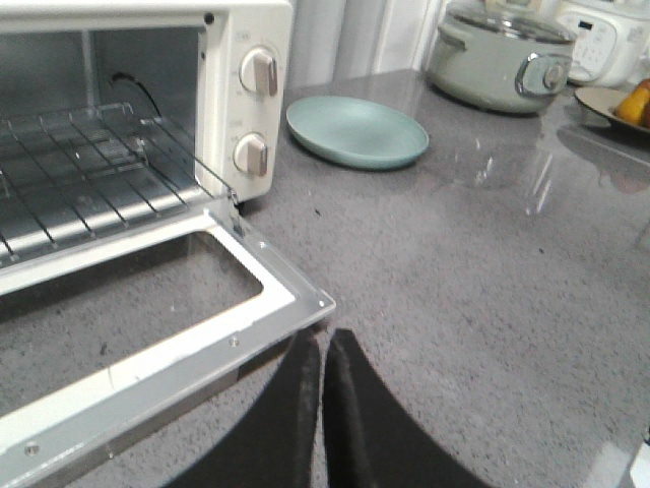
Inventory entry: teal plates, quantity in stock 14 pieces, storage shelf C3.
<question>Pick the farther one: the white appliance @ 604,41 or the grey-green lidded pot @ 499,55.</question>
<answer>the white appliance</answer>
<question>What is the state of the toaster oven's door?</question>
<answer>The toaster oven's door is open.</answer>
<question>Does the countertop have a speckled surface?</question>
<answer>Yes, the countertop has a speckled surface.</answer>
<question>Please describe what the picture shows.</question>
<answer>The picture shows a white toaster oven with its door lowered on a speckled dark countertop, with a teal plate, a grey-green lidded pot and other kitchen items beyond it, and dark gripper fingers in the foreground.</answer>
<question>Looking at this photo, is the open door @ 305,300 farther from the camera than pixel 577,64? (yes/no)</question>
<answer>no</answer>
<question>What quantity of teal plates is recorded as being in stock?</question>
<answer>The recorded quantity in stock is 14 pieces.</answer>
